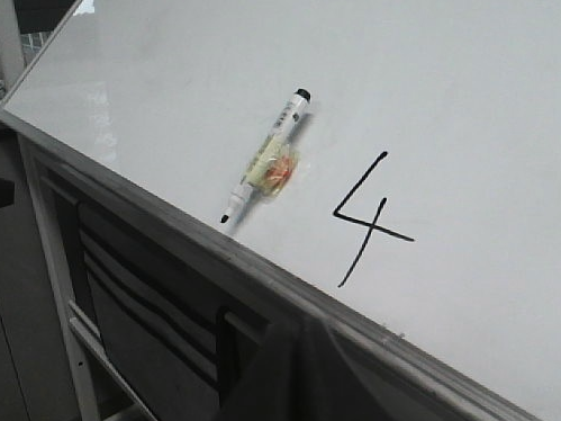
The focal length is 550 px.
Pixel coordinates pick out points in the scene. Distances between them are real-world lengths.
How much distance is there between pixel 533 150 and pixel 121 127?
0.472 meters

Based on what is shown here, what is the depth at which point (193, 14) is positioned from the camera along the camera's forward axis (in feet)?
2.220

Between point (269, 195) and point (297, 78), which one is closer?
point (269, 195)

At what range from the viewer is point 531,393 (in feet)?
0.919

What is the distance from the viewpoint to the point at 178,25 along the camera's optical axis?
68.8cm

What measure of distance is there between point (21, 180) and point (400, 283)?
0.865 m

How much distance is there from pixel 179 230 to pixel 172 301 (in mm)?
193

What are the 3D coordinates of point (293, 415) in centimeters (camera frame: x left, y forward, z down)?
(-0.2, 9.0, 3.3)

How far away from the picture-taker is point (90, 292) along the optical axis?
952 millimetres

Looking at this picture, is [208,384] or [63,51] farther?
[63,51]

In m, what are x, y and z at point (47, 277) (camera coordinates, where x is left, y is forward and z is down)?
(0.463, 1.118, 0.133)

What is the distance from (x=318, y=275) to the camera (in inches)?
15.44

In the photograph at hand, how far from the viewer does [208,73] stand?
0.601m

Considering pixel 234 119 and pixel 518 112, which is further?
pixel 234 119

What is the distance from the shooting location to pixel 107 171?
62.4 cm

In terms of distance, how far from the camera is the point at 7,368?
3.712ft

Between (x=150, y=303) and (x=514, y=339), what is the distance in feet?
1.716

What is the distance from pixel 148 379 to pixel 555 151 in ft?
2.282

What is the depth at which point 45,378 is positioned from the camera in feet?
3.923

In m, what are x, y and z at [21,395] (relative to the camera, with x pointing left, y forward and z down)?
(0.538, 1.172, 0.386)

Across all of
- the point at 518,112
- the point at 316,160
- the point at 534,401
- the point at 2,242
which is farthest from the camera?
the point at 2,242

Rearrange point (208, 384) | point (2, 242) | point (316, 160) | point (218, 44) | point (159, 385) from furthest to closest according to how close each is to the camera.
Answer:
point (2, 242) > point (159, 385) > point (208, 384) > point (218, 44) > point (316, 160)
